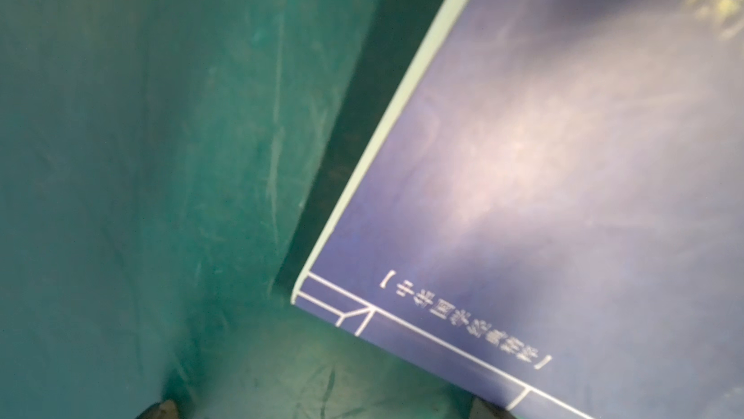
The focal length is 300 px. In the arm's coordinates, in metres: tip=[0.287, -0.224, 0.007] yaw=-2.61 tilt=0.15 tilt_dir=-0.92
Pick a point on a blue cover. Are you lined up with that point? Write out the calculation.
Blue cover: pixel (542, 250)
Where the gripper would land: (327, 390)
Gap right in the image ≈ 0.051 m
Gap up in the image ≈ 0.049 m
Image right, in the arm's axes = (cos(yaw), sin(yaw)) = (cos(-2.61), sin(-2.61)) = (-0.862, -0.507)
Image up, in the arm's axes = (-sin(yaw), cos(yaw)) = (0.507, -0.862)
Move = gap right × image right + gap up × image up = 0.051 × (-0.862, -0.507) + 0.049 × (0.507, -0.862) = (-0.019, -0.068) m
New position = tip + move = (0.287, -0.224) + (-0.019, -0.068) = (0.268, -0.292) m
Distance to move = √((-0.019)² + (-0.068)²) = 0.071 m
Lined up (within 0.02 m)? 0.071 ≥ 0.02, so no
